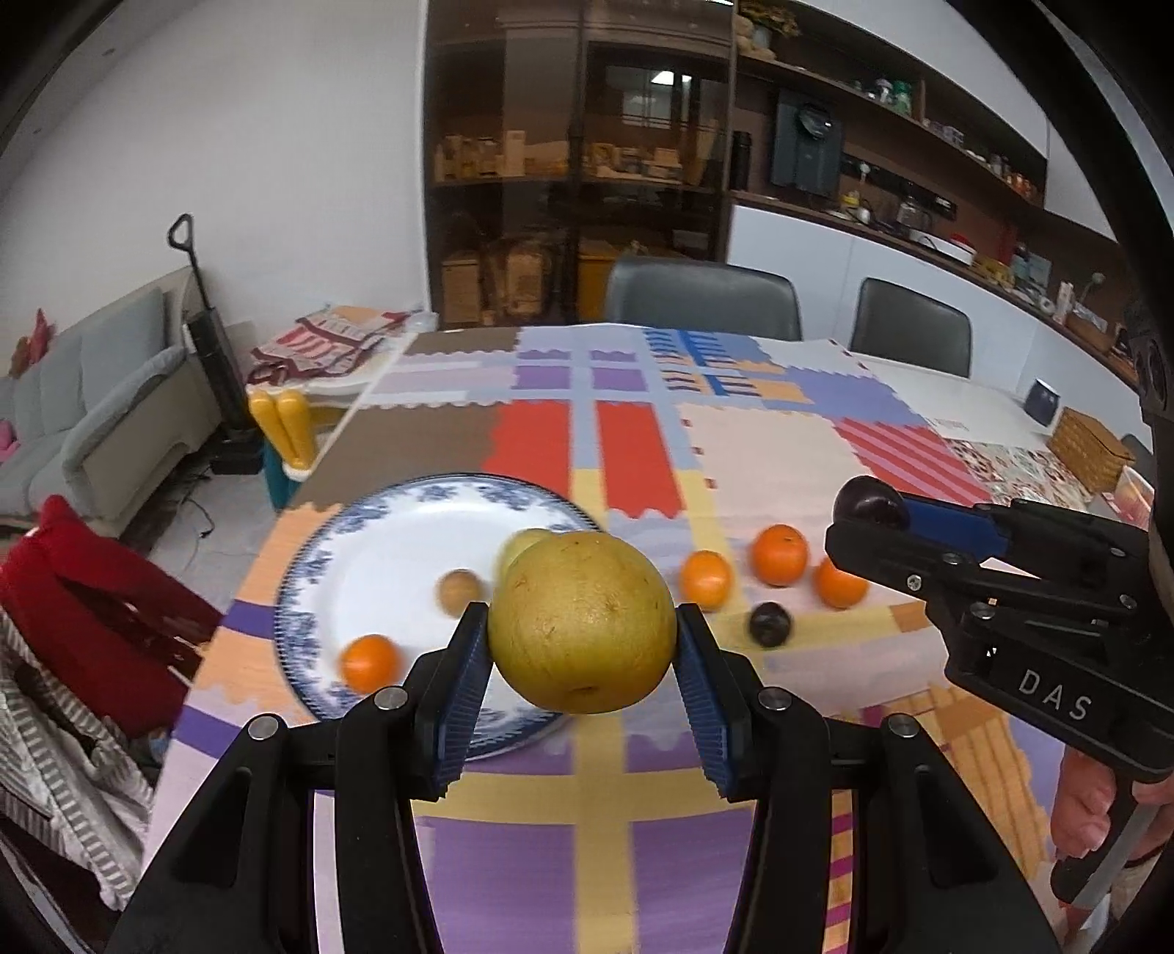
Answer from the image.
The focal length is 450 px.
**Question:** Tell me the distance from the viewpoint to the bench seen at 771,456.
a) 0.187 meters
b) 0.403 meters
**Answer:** b) 0.403 meters

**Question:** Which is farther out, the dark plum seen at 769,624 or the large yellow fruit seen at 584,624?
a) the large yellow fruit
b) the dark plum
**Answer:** b) the dark plum

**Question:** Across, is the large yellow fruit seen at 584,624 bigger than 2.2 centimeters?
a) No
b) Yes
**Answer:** b) Yes

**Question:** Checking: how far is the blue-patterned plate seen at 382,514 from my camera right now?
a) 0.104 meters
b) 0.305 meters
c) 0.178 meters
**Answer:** b) 0.305 meters

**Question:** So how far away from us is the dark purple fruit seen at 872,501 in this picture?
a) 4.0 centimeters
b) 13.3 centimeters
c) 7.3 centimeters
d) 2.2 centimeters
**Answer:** b) 13.3 centimeters

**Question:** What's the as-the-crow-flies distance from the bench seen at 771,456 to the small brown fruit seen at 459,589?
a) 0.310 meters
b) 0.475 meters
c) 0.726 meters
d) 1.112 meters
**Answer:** a) 0.310 meters

